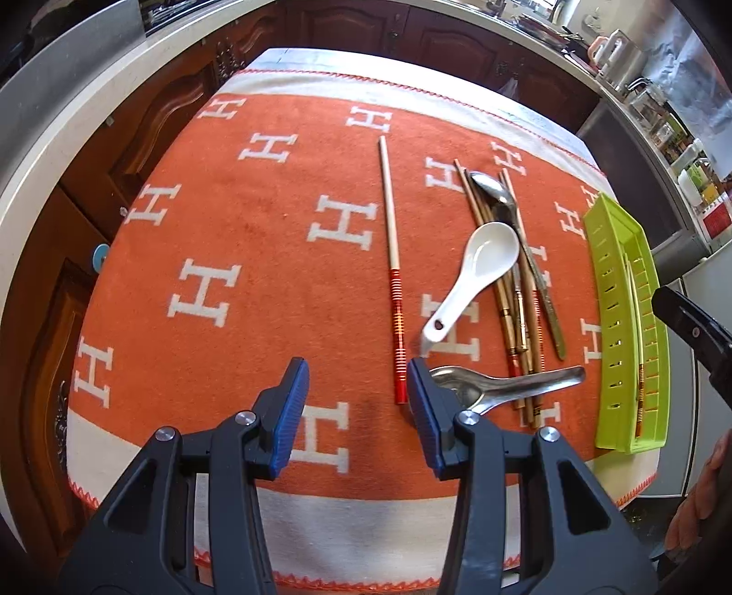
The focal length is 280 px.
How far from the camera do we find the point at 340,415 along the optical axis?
158 millimetres

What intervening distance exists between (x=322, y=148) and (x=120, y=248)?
0.676ft

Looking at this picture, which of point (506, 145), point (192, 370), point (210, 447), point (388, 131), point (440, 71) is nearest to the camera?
point (210, 447)

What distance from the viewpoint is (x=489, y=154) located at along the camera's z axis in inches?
11.00

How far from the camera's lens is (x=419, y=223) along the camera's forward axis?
0.221 meters

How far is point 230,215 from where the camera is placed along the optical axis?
20.0 centimetres

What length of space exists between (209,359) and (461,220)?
0.737ft

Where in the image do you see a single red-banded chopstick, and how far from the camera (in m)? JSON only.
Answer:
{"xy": [392, 256], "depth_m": 0.201}

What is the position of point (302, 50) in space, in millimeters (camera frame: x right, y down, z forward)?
(-97, -413, 353)

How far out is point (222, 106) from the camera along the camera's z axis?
0.255m

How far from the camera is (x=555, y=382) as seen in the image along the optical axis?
0.481 ft

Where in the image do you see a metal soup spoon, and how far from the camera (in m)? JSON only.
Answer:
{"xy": [503, 382], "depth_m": 0.168}

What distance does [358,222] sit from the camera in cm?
21.3

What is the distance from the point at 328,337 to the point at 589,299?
0.882 ft

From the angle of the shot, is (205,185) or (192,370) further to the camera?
(205,185)

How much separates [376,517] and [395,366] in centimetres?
10.3

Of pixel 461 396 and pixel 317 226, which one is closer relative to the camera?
pixel 461 396

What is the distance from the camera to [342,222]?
0.211 m

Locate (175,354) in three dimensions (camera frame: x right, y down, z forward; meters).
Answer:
(-0.121, 0.045, 0.155)

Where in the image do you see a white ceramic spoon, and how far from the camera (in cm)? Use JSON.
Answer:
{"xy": [476, 275], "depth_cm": 20.0}

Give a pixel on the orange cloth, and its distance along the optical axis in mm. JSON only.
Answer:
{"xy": [256, 238], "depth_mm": 196}

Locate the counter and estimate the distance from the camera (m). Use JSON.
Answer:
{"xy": [293, 57], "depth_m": 0.335}
